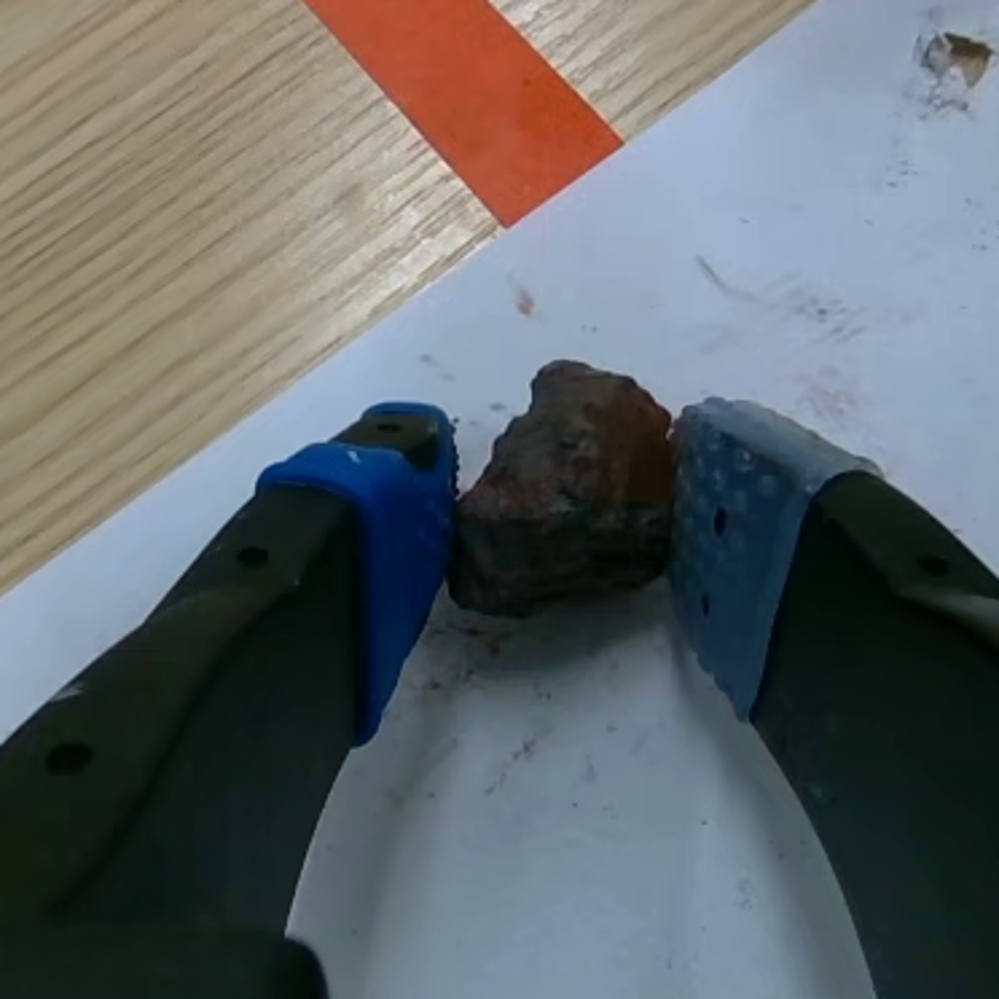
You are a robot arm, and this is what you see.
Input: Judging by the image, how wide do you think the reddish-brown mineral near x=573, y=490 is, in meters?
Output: 0.025 m.
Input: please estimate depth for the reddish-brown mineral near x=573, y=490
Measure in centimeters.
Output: 12.2 cm.
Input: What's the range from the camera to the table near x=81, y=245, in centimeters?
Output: 13.8 cm.
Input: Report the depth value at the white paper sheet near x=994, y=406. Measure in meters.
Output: 0.124 m.
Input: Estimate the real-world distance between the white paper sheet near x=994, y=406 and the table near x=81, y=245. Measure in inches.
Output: 4.6 in.
